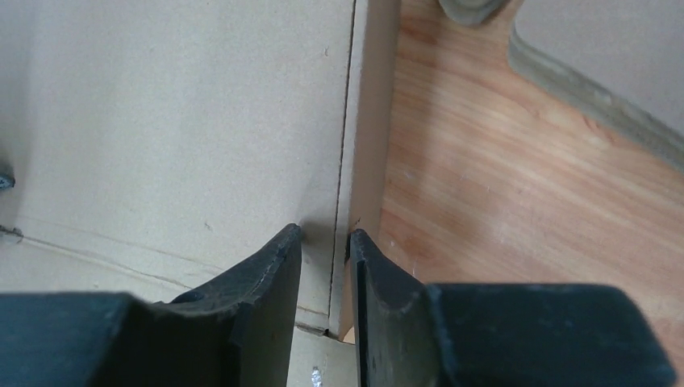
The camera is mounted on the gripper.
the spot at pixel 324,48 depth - 14.9cm
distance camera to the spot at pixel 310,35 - 15.0cm
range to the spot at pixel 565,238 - 16.7cm
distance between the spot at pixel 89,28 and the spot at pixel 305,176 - 15.4cm
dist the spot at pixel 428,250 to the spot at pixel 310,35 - 12.5cm
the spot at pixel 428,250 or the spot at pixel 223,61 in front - the spot at pixel 223,61
